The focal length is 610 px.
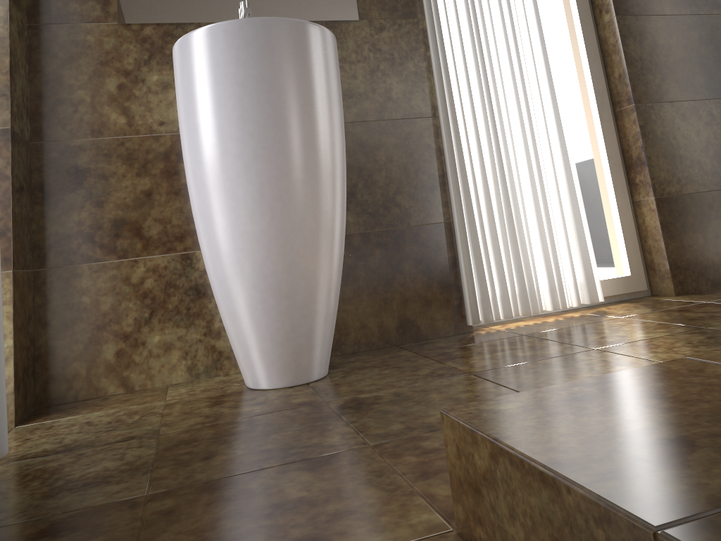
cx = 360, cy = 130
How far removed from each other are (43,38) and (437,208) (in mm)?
1323

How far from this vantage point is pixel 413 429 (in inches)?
40.2

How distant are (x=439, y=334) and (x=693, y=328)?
0.72 metres

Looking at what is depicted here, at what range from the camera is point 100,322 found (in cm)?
168

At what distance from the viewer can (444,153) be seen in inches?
79.9

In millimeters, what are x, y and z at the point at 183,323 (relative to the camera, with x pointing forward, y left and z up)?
(1734, 505, -550)

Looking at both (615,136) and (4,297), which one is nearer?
(4,297)

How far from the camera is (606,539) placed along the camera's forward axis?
0.41m

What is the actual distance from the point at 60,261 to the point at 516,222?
1.39 meters

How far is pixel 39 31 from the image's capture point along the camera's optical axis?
1803 millimetres

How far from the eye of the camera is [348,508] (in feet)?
2.43

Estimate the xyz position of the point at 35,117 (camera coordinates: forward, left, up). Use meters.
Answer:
(1.75, 0.93, 0.04)

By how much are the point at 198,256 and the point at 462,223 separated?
0.83 metres

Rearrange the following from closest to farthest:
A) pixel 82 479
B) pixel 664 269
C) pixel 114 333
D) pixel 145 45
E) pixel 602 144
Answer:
pixel 82 479 < pixel 114 333 < pixel 145 45 < pixel 664 269 < pixel 602 144

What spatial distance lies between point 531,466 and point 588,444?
6 cm

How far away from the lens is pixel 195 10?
1.93 metres

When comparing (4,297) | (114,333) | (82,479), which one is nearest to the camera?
(82,479)

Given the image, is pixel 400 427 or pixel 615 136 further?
pixel 615 136

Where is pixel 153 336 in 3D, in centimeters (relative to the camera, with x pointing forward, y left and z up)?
(171, 58, -58)

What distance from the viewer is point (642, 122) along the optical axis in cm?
230

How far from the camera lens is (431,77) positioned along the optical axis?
6.92ft

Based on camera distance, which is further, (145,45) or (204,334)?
(145,45)

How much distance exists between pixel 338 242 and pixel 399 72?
29.0 inches
